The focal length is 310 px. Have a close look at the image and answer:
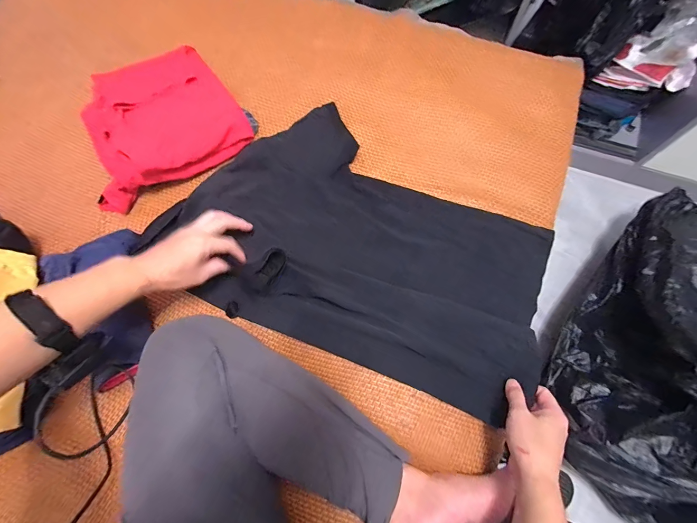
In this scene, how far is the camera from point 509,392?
1.430 feet

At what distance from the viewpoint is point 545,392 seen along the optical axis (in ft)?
1.42

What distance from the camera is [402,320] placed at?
1.668ft

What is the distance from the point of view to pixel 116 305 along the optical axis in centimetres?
36.5

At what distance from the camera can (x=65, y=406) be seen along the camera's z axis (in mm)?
459

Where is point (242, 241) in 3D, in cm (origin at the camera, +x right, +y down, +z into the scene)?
(-17.7, -3.4, 51.3)

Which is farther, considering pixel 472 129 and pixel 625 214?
pixel 625 214

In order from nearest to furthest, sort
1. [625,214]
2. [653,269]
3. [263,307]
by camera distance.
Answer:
[263,307], [653,269], [625,214]

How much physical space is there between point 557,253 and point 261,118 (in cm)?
105.5

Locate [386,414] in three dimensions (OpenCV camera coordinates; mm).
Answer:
(56, 224, 452)

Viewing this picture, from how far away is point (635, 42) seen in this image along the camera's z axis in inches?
34.68

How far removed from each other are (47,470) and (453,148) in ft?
2.83

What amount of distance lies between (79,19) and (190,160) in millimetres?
563

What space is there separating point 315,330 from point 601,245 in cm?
99.8

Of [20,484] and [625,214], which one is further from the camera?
[625,214]

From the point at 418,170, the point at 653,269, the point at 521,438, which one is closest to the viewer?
the point at 521,438

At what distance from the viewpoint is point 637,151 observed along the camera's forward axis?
100.9 centimetres

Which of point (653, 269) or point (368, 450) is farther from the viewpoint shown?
point (653, 269)

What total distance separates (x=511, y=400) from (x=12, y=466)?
73.3cm

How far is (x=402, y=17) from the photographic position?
27.71 inches

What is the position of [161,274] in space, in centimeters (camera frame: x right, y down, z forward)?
(-23.8, 1.7, 39.3)

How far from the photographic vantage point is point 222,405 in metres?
0.38

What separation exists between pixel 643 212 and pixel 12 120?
159.8 cm
